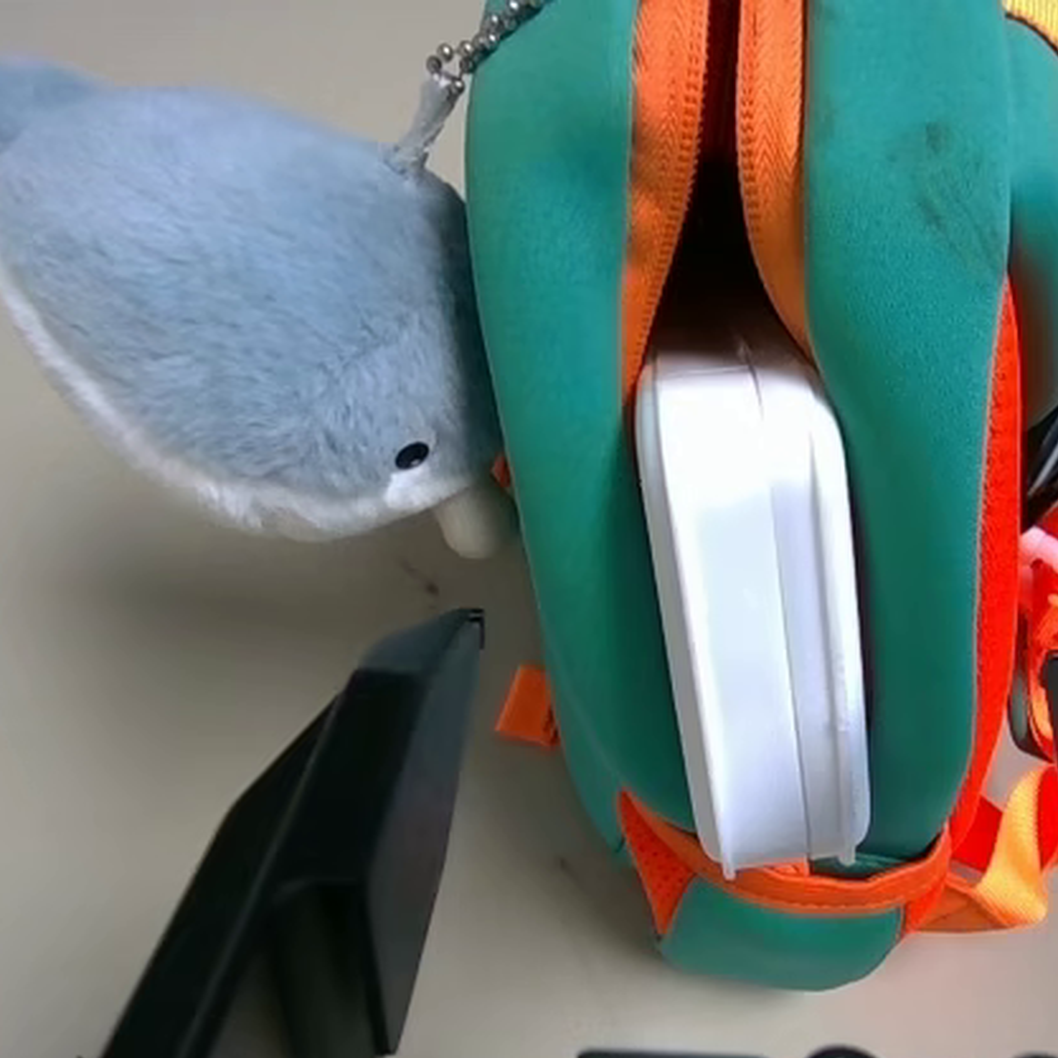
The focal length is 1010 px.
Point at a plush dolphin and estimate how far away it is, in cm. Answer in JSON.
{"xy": [211, 341], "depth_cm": 14.0}
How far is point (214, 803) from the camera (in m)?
0.28
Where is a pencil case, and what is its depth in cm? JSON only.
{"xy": [749, 602], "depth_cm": 14.7}
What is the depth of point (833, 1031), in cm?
28.9
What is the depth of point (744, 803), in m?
0.16
